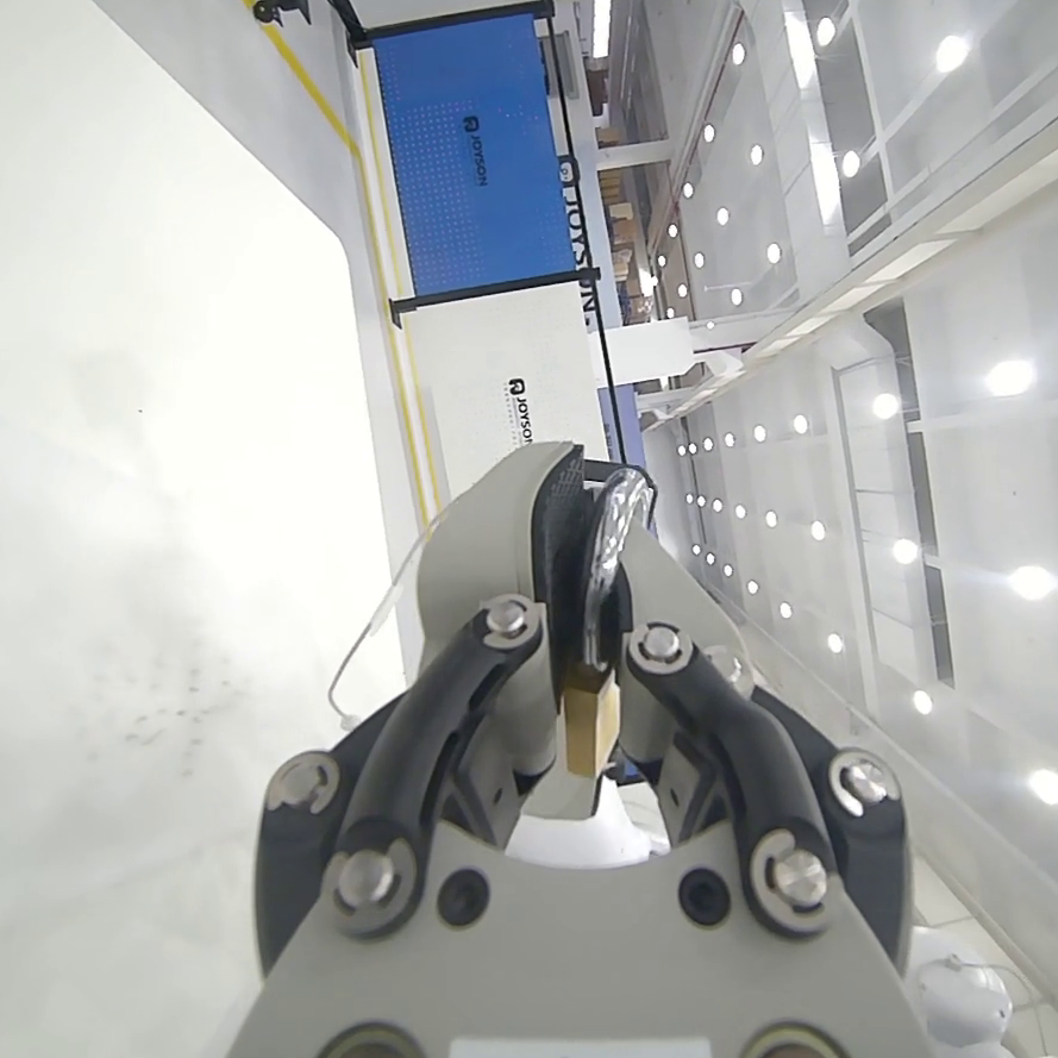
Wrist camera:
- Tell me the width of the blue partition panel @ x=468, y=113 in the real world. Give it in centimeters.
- around 83.0 centimeters
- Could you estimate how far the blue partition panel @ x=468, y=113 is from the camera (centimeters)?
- around 285.6 centimeters
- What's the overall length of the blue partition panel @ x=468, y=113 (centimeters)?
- around 133.9 centimeters
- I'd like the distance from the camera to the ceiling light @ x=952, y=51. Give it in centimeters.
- around 366.2 centimeters
